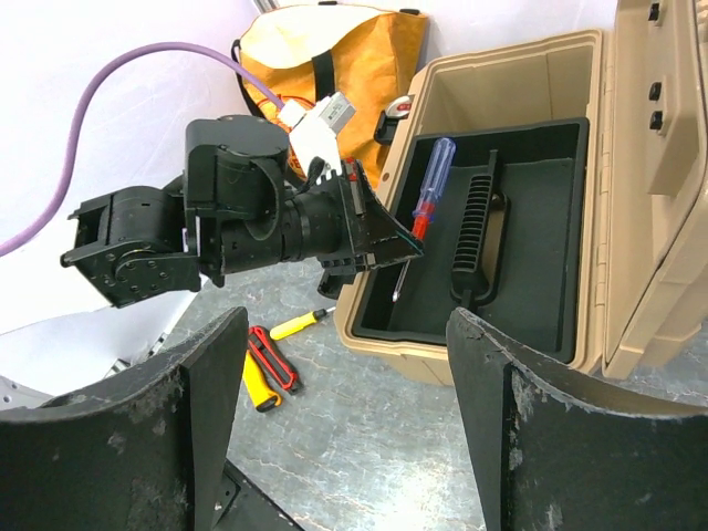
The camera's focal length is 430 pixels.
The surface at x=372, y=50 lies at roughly 27 inches from the camera.
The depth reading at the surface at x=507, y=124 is 26 inches.
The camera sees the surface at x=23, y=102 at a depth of 24 inches.
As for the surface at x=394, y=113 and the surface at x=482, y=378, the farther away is the surface at x=394, y=113.
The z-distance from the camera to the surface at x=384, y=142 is 25 inches.
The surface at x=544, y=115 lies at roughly 25 inches from the camera.
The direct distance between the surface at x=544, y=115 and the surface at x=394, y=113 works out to 9 inches.
